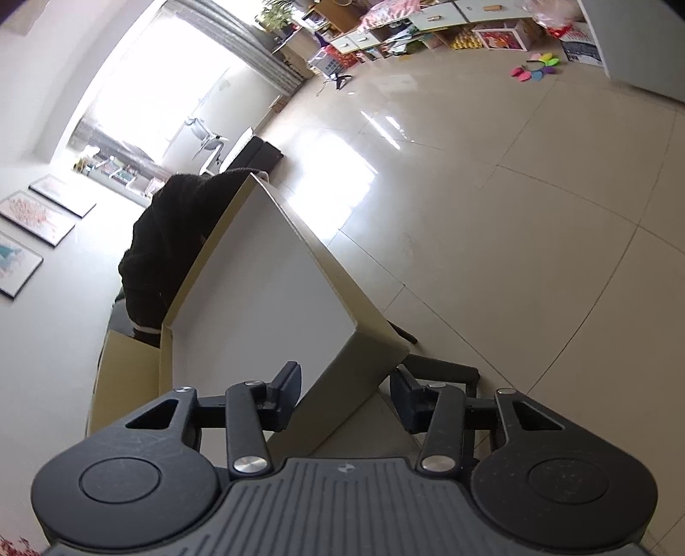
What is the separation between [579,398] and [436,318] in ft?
1.723

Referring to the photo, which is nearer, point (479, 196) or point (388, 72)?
point (479, 196)

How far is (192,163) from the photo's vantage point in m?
3.888

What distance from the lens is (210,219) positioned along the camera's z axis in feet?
2.724

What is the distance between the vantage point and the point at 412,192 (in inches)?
52.84

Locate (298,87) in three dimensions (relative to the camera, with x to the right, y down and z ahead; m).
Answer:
(-0.671, -2.941, 3.785)

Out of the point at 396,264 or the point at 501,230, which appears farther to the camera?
the point at 396,264

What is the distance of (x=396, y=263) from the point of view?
1.237 m

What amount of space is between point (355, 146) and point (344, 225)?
0.668 m

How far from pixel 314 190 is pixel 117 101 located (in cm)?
355.4

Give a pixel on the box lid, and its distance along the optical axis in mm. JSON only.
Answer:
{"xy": [266, 300], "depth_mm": 219}

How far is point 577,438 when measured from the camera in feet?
0.184

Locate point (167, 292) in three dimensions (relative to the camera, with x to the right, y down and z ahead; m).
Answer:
(-0.525, -0.008, 0.838)

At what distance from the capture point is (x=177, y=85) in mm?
3164

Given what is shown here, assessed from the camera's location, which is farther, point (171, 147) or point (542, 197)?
point (171, 147)

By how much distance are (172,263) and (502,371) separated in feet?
3.207

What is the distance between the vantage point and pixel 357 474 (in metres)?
0.057

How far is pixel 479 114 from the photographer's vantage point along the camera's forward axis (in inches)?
47.64
